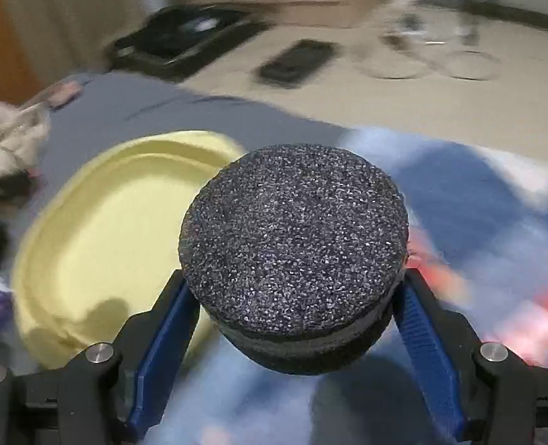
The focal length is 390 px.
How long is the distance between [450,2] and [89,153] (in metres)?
1.77

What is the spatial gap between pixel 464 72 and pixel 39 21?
1.86m

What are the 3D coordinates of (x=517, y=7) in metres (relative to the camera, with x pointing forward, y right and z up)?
(1.321, 1.106, 0.951)

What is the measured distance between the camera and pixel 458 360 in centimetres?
7.5

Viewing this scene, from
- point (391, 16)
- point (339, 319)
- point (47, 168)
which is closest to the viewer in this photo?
point (339, 319)

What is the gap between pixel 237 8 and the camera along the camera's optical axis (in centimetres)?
181.3

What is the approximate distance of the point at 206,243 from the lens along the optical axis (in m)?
0.11

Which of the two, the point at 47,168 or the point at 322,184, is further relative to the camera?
the point at 47,168

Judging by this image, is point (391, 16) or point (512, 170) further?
point (391, 16)

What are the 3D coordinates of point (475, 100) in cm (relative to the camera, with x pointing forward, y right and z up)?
(109.1, 64.5, 37.9)

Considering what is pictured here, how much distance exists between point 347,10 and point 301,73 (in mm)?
485

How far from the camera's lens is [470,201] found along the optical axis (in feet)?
0.99

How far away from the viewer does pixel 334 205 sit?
0.356 ft

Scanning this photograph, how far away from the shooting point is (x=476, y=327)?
0.24m

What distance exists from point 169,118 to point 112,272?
0.828 ft

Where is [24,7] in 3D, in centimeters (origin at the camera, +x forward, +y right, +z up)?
(132.6, -117.1, 93.7)

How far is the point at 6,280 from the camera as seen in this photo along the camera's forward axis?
0.40 meters

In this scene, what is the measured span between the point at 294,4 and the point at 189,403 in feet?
5.84

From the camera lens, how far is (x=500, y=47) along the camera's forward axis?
126.4cm

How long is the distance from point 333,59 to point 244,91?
378 mm

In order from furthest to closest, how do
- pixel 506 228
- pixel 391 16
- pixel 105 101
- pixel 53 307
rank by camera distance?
pixel 391 16 > pixel 105 101 > pixel 53 307 > pixel 506 228

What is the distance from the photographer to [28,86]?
1.51 meters

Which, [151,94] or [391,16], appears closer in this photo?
[151,94]
